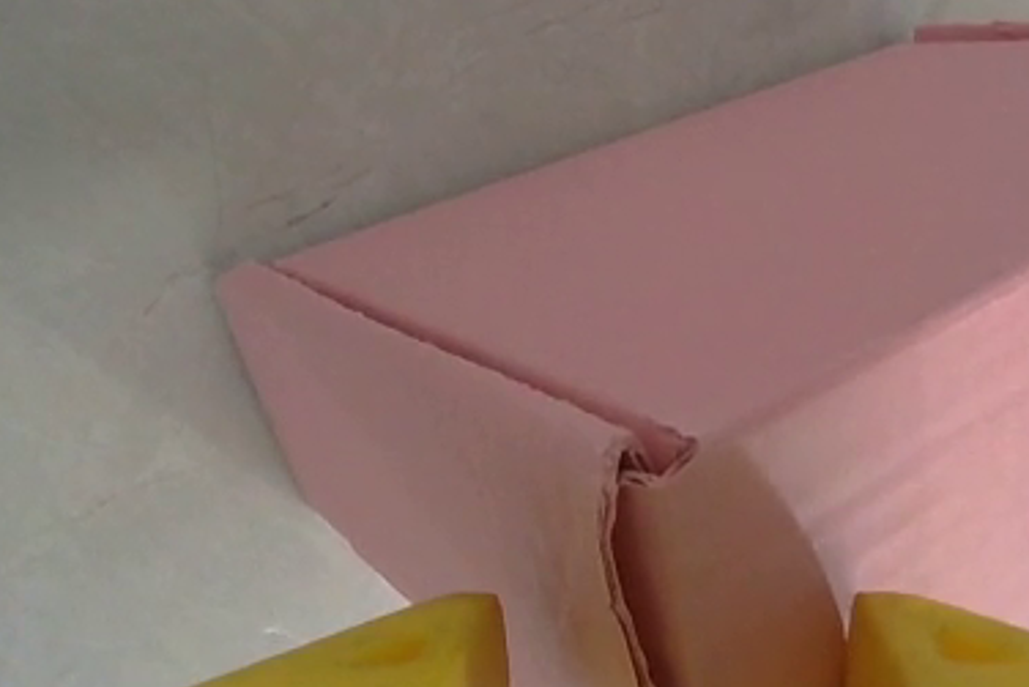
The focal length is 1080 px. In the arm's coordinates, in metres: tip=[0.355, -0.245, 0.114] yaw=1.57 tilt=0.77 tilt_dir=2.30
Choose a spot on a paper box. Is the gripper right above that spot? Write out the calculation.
Paper box: at (929, 318)
Spot straight below the gripper: (674, 653)
Error right in the picture ~ 0.019 m
Error up in the picture ~ 0.029 m
Picture right, in the arm's axes = (cos(yaw), sin(yaw)) = (cos(1.57), sin(1.57)) = (0.001, 1.000)
Picture up, in the arm's axes = (-sin(yaw), cos(yaw)) = (-1.000, 0.001)
Move = error right * picture right + error up * picture up = 0.019 * (0.001, 1.000) + 0.029 * (-1.000, 0.001) = (-0.029, 0.019) m
Goal = tip + move = (0.355, -0.245) + (-0.029, 0.019) = (0.326, -0.226) m
Length of the move = sqrt((-0.029)**2 + 0.019**2) = 0.035 m
Lined up (within 0.02 m)? 0.035 >= 0.02, so no
